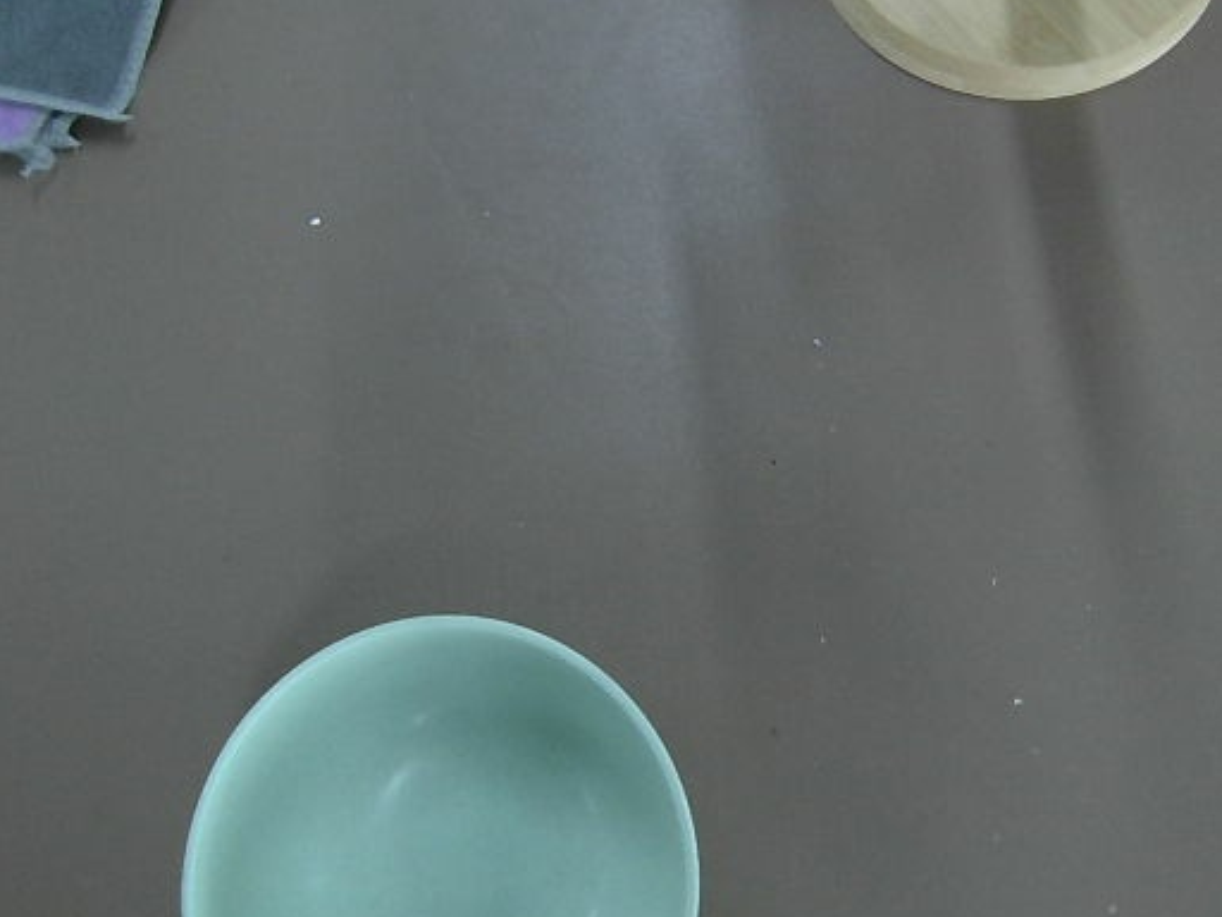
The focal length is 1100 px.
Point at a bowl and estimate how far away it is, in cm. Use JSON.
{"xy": [445, 846], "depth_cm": 33.7}
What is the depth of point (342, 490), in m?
0.371
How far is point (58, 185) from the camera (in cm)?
40.5
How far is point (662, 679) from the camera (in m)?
0.349
